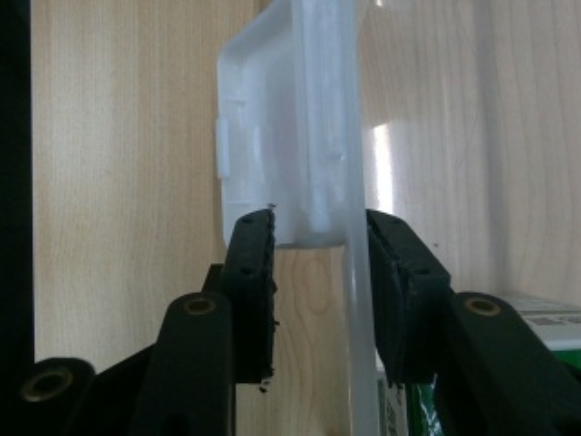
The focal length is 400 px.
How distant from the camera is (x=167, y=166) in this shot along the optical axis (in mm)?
182

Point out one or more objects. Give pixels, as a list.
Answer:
- latch (282, 137)

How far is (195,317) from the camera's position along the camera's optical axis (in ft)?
0.23

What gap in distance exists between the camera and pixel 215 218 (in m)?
0.18

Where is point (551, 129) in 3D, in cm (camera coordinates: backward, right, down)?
(-18.2, 11.9, -4.0)

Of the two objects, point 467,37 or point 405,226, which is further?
point 467,37

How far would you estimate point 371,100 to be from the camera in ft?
0.60

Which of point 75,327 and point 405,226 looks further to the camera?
point 75,327

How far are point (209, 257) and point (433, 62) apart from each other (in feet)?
0.45

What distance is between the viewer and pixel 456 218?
0.588 feet

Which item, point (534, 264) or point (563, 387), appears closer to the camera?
point (563, 387)

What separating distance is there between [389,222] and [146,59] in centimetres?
15.0

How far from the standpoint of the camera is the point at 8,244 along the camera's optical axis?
0.714ft

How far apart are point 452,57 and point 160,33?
138mm

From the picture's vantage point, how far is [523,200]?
180mm

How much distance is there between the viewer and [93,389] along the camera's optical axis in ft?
0.19

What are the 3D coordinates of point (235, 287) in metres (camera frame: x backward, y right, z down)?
(-0.076, -0.011, 0.014)
